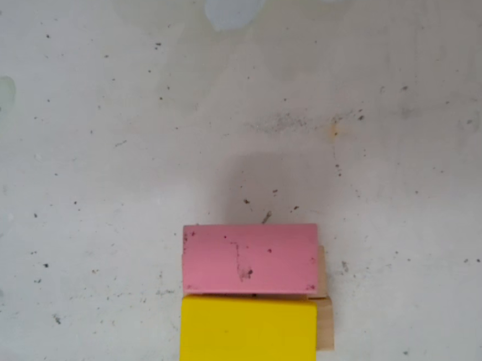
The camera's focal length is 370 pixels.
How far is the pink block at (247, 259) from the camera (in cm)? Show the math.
Actual size ≈ 5.9 cm
Edges: (182, 259), (316, 259)
Apparent size = 316 − 182 = 134 px
Depth = focal length × actual size ÷ apparent size = 370 × 5.9 ÷ 134 = 16.3 cm
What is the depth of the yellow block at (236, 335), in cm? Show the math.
Actual size ≈ 5.9 cm
Edges: (181, 333), (315, 339)
Apparent size = √((315 − 181)² + (339 − 333)²) = 134 px
Depth = focal length × actual size ÷ apparent size = 370 × 5.9 ÷ 134 = 16.3 cm
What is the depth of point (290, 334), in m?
0.161
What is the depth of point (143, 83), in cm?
21.9
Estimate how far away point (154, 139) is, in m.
0.217
